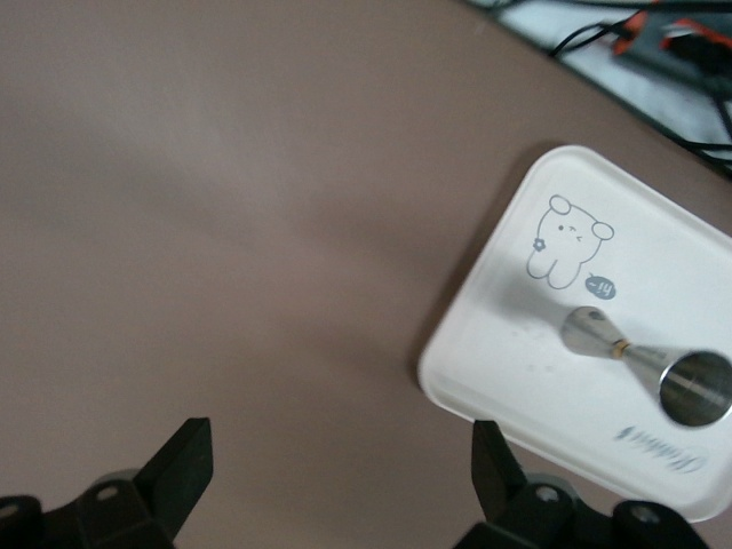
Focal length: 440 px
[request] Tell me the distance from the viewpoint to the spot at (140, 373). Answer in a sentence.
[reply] The spot at (140, 373) lies at roughly 33.4 cm from the camera.
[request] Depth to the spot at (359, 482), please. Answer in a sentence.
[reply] Judging by eye, the spot at (359, 482) is 36.6 cm from the camera.
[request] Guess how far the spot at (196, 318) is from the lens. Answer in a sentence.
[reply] Along the camera's viewing axis, the spot at (196, 318) is 33.0 cm out.
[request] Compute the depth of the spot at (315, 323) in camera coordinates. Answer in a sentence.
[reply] Measured from the camera, the spot at (315, 323) is 33.8 cm away.
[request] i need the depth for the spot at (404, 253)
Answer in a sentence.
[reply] Along the camera's viewing axis, the spot at (404, 253) is 33.5 cm out.
